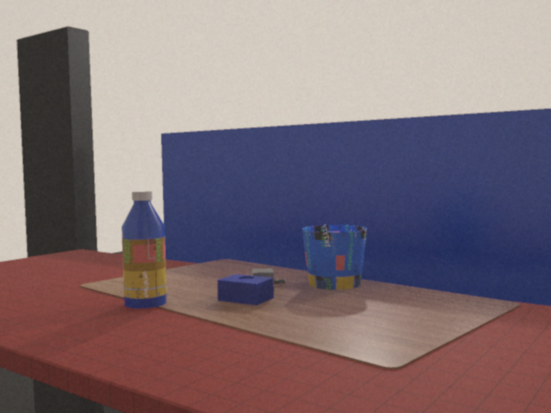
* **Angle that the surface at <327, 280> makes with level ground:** 83°
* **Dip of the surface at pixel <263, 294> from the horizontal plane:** 90°
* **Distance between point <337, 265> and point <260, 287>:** 14.9 cm
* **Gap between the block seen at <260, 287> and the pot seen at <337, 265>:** 9.3 cm
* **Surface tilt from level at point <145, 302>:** 90°
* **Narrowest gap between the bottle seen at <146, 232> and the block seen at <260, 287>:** 7.7 cm
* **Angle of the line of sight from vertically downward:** 86°
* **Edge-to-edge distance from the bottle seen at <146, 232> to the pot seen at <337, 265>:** 23.5 cm
